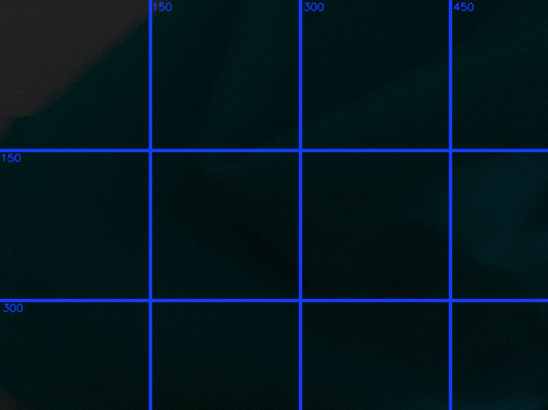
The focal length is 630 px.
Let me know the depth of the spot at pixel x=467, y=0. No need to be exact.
About 13cm.
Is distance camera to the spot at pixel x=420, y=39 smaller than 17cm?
Yes.
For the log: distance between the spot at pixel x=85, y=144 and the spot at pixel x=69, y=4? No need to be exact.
About 3cm.
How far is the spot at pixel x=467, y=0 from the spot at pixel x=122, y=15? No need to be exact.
About 7cm.
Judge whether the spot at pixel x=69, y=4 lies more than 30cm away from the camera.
No.
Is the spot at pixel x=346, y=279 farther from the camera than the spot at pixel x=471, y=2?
No.
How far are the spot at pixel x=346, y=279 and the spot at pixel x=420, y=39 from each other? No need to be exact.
About 5cm.
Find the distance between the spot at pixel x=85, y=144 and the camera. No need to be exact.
About 11cm.
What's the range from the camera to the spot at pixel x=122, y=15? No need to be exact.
About 12cm.
